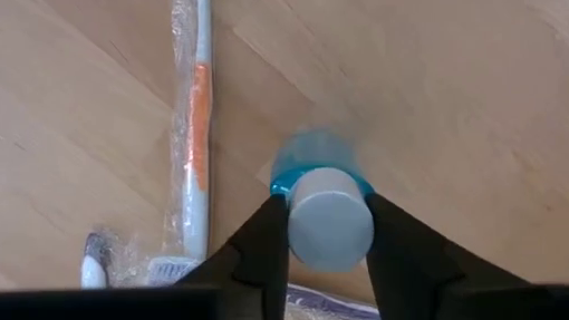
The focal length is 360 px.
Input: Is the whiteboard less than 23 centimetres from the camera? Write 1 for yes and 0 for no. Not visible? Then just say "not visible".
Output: not visible
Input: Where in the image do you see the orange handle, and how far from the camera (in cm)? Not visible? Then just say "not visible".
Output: 193,118, 17.5 centimetres
